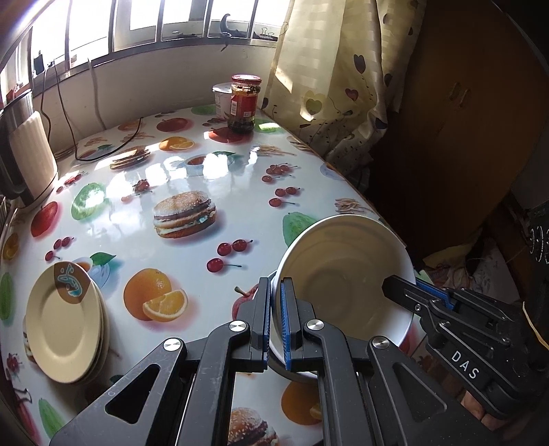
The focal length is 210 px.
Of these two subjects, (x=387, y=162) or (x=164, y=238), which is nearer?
(x=164, y=238)

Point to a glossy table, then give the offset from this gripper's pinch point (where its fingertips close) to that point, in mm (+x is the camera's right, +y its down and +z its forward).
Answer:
[192, 164], offset (-147, -154, 222)

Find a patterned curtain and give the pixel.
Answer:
(336, 75)

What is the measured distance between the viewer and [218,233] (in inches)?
10.80

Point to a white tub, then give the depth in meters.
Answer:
[221,97], 0.430 meters

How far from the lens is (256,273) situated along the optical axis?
24.9 cm

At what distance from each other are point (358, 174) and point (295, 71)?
0.458m

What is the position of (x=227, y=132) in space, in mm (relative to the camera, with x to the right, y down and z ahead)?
(-106, -227, 446)

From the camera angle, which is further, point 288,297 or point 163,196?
point 163,196

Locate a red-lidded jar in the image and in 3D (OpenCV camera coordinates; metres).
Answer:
(244,102), at (-0.060, -0.271, 0.388)

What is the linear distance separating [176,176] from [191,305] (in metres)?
0.225

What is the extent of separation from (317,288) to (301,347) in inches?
3.88

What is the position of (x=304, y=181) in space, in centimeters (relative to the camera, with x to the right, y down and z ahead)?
(5.7, -8.8, 37.3)

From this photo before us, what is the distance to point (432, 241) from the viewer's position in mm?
793

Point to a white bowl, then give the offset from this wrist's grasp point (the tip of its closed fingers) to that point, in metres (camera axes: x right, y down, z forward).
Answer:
[339, 270], offset (0.057, 0.000, 0.040)

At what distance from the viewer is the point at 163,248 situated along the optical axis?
9.57 inches

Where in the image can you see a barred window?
(144, 20)

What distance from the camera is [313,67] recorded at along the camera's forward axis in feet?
1.465

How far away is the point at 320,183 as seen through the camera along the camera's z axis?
0.379 m

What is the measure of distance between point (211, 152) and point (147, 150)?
0.474 ft

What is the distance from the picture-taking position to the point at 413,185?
80.3cm

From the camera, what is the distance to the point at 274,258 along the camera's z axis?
0.266m

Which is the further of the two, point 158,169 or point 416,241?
point 416,241
